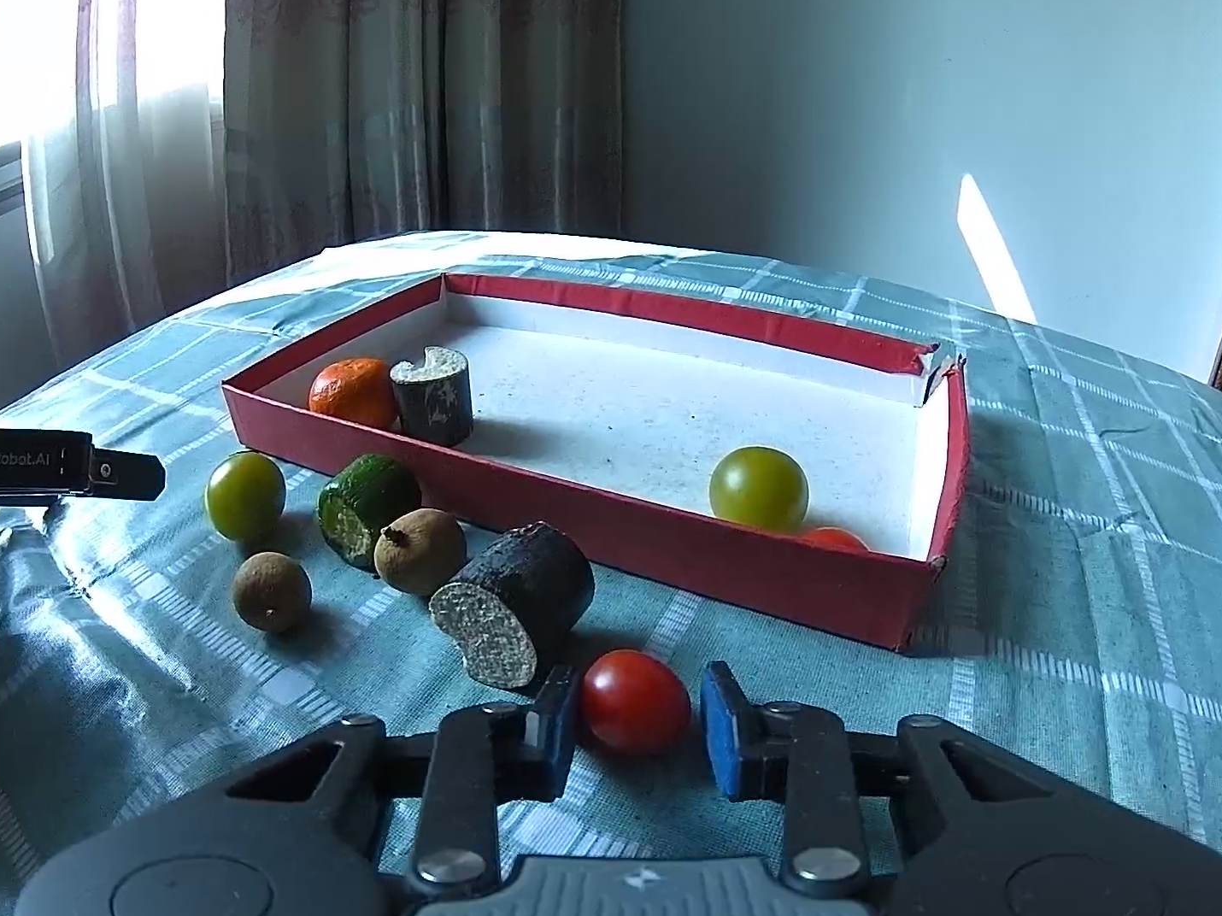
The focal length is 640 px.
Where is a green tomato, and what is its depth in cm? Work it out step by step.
Position in the image: (759, 486)
Edges: (709, 477), (808, 497)
Size in pixels = √((808 − 709)² + (497 − 477)²) = 101 px
True size ≈ 3.4 cm
Distance from the camera = focal length × true size / size in pixels = 640 × 3.4 / 101 = 21.5 cm
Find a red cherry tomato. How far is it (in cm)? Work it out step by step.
Position in the image: (637, 701)
Edges: (636, 649), (636, 756)
Size in pixels = 756 − 649 = 107 px
True size ≈ 2.6 cm
Distance from the camera = focal length × true size / size in pixels = 640 × 2.6 / 107 = 15.6 cm
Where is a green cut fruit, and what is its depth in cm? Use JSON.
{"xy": [367, 506], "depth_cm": 20.1}
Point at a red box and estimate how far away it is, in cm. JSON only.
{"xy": [612, 537], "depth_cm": 19.9}
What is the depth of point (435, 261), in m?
0.570
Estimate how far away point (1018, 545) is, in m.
0.227
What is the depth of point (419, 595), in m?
0.199
